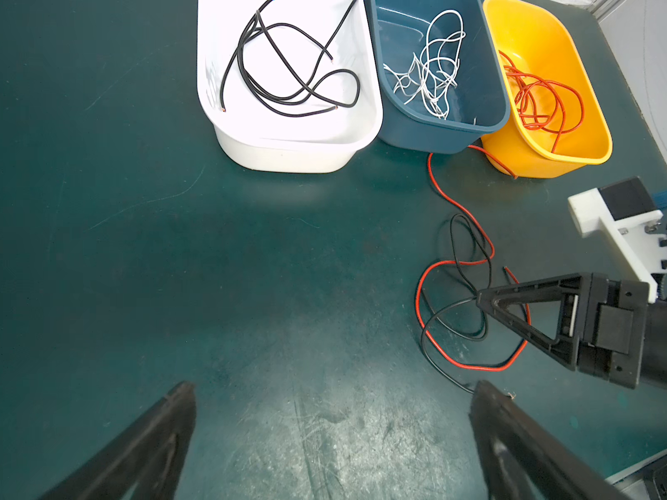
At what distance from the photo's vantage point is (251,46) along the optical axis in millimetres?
316

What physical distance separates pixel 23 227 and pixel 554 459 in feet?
1.10

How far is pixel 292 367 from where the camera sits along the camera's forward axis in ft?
0.82

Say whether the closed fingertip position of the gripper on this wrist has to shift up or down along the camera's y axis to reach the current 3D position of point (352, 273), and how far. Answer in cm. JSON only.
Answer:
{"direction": "up", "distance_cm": 2.6}

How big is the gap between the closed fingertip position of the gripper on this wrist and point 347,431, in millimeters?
184

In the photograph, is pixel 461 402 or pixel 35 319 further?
pixel 461 402

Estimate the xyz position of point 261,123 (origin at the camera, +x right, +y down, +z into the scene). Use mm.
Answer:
(-77, -127, 297)

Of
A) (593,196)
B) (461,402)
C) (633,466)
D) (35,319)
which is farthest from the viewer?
(633,466)

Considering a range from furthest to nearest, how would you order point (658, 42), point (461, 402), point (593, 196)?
point (658, 42) > point (461, 402) > point (593, 196)

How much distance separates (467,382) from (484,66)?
13.90 inches

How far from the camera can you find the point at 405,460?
25.7cm

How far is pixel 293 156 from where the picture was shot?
25.1cm

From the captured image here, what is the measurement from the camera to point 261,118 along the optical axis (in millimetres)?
298

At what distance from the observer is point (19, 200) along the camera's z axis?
22.0 cm

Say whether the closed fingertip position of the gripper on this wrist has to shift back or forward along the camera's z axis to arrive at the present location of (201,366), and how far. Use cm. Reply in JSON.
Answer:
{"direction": "forward", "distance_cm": 13.4}

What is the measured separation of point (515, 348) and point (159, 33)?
1.659 feet

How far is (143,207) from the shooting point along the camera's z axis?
0.24m

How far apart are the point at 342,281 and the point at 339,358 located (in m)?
0.07

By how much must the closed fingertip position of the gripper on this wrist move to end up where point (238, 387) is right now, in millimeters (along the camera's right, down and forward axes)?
(-77, 58, 138)

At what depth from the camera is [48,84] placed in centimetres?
24.8

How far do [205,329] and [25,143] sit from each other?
21.2 cm

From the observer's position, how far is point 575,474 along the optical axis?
58 millimetres

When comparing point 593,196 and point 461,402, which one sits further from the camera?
point 461,402

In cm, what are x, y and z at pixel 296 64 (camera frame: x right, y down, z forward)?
(-4.4, -20.8, 32.8)

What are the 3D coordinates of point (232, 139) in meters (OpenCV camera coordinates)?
(-0.085, -0.087, 0.233)

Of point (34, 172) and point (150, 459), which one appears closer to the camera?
point (150, 459)

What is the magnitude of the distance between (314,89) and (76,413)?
1.139 feet
